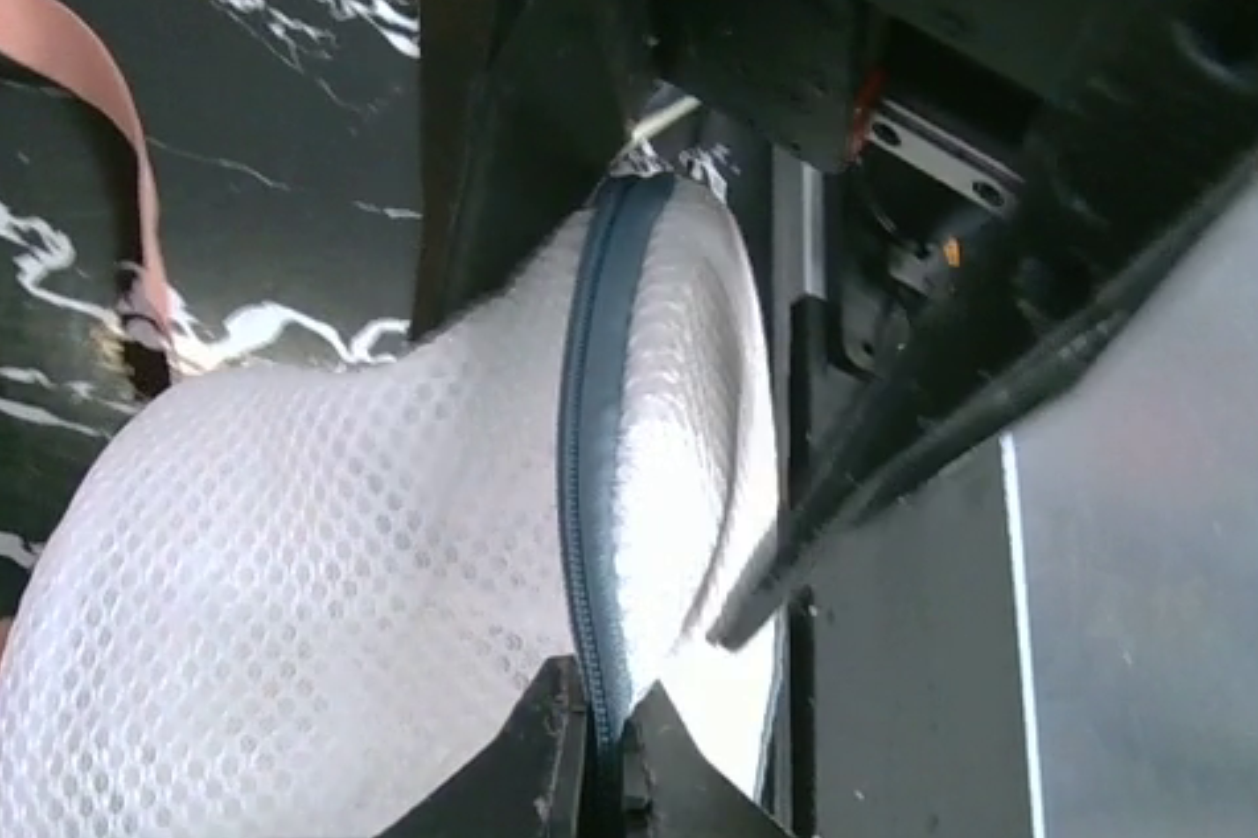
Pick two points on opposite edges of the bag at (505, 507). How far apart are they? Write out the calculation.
Physical size ~ 12.5 cm
Edge pixels: (40, 562), (775, 476)
Apparent size = sqrt((775 - 40)**2 + (562 - 476)**2) = 740 px
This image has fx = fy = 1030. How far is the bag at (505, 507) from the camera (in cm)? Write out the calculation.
Distance = focal length * physical size / apparent size = 1030 * 12.5 / 740 = 17.4 cm
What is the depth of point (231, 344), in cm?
29.5
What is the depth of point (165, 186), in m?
0.29
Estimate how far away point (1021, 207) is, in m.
0.11
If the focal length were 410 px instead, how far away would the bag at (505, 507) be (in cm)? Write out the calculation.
Distance = focal length * physical size / apparent size = 410 * 12.5 / 740 = 6.9 cm
